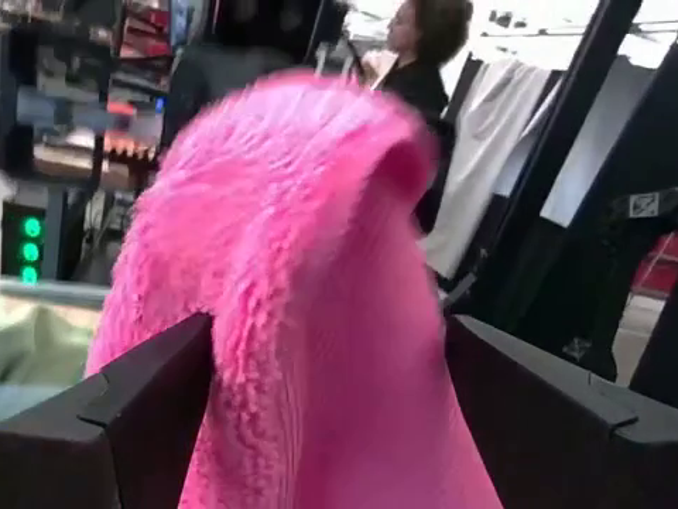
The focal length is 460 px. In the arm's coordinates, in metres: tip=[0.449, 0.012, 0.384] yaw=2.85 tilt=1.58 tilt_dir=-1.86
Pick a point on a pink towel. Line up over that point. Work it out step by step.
Pink towel: at (270, 242)
Where the gripper would land: (336, 338)
Error right in the picture ≈ -0.021 m
Error up in the picture ≈ -0.010 m, ignoring height (the point only appears above the landing spot because of the viewpoint)
Picture right, in the arm's axes = (cos(yaw), sin(yaw)) = (cos(2.85), sin(2.85)) = (-0.958, 0.287)
Picture up, in the arm's axes = (-sin(yaw), cos(yaw)) = (-0.287, -0.958)
Move = error right × picture right + error up × picture up = -0.021 × (-0.958, 0.287) + (-0.010) × (-0.287, -0.958) = (0.023, 0.004) m
Target = tip + move = (0.449, 0.012) + (0.023, 0.004) = (0.472, 0.016) m
Length of the move = √(0.023² + 0.004²) = 0.023 m
Lined up before the move (within 0.02 m)? 0.023 ≥ 0.02, so no
